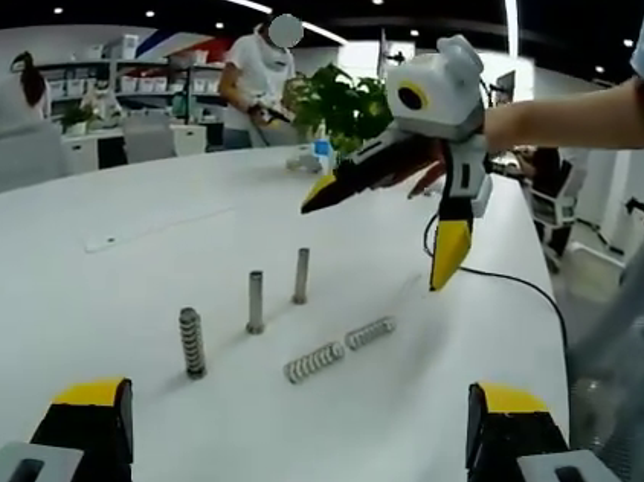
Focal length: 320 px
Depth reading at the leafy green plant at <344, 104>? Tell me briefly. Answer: The camera is 771 millimetres from the leafy green plant at <344, 104>.
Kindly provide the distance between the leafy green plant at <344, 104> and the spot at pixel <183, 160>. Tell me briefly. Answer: 611 millimetres or so.
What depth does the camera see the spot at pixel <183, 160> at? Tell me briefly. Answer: The depth is 1040 millimetres.
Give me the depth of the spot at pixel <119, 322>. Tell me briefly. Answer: It's about 253 millimetres away.
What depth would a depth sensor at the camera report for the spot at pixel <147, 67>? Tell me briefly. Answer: Around 4459 millimetres.
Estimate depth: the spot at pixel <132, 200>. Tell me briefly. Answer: It's roughly 588 millimetres from the lens.
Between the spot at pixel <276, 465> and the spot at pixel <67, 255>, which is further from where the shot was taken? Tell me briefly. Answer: That's the spot at pixel <67, 255>.
